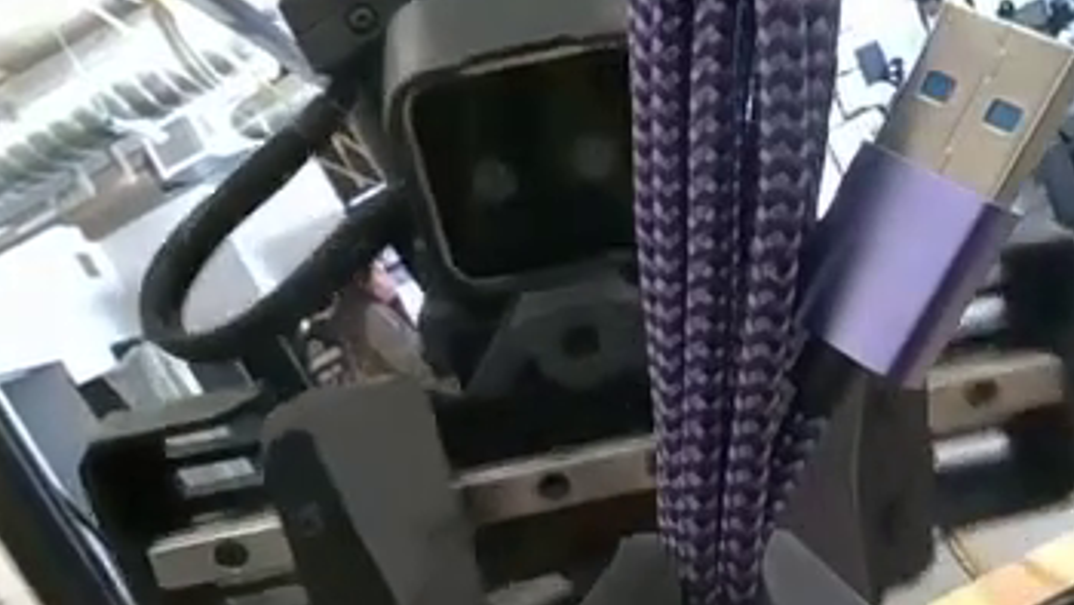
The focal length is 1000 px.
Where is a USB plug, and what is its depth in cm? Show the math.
Position in the image: (919, 222)
Opposite edges: (828, 402), (1016, 26)
Size in the image = √((1016 - 828)² + (402 - 26)²) = 420 px
Actual size ≈ 3.6 cm
Depth = focal length × actual size / size in the image = 1000 × 3.6 / 420 = 8.6 cm
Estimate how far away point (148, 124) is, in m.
4.542
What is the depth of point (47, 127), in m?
4.129
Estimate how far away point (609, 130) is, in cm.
18.0
